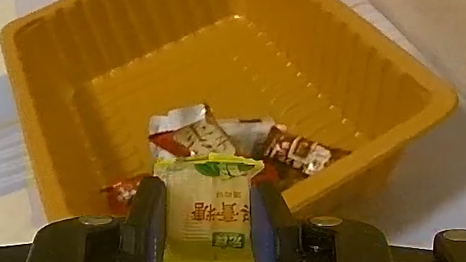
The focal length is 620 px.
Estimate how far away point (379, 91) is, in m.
0.352
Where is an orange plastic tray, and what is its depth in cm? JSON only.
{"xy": [215, 21], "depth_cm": 50.9}
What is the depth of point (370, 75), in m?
0.358
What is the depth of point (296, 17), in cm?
42.6
